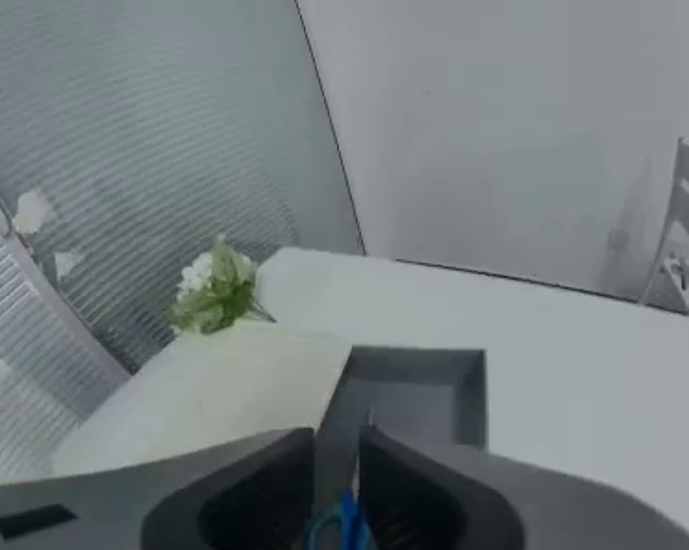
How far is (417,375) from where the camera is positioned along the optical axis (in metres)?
0.24

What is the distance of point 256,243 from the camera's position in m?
0.91

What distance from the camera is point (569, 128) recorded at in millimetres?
770

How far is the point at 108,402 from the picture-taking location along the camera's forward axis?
0.33 m

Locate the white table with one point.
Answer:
(610,369)

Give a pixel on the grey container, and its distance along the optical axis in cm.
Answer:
[438,384], 23.9 cm

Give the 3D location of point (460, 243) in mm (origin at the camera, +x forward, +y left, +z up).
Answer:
(1225, -525, 146)

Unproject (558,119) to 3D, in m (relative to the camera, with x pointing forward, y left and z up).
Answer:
(0.772, -0.733, 0.541)

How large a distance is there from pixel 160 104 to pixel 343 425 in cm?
80.8

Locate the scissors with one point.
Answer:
(338, 545)

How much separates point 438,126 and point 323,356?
1061 mm

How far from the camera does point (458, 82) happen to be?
0.85 meters

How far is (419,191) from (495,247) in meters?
0.41

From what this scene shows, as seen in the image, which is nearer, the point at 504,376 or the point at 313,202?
the point at 504,376

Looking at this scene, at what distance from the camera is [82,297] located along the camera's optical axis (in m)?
0.50

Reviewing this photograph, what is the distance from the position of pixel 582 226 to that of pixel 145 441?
138.2 centimetres

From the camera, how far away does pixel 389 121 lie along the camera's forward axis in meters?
1.05

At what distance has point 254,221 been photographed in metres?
0.89

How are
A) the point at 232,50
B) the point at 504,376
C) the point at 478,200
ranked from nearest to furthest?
the point at 504,376 → the point at 232,50 → the point at 478,200

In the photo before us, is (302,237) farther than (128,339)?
Yes
